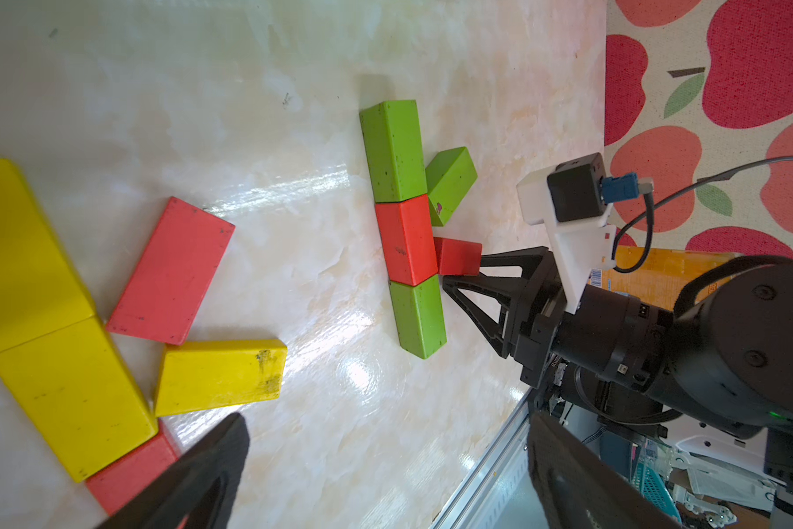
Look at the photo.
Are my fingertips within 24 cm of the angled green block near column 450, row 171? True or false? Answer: True.
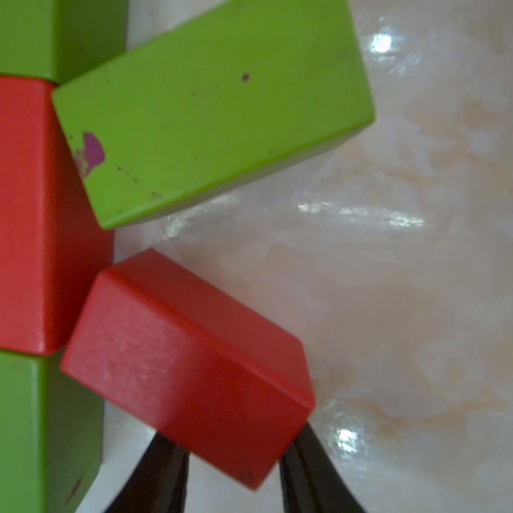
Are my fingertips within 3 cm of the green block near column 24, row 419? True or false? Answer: False.
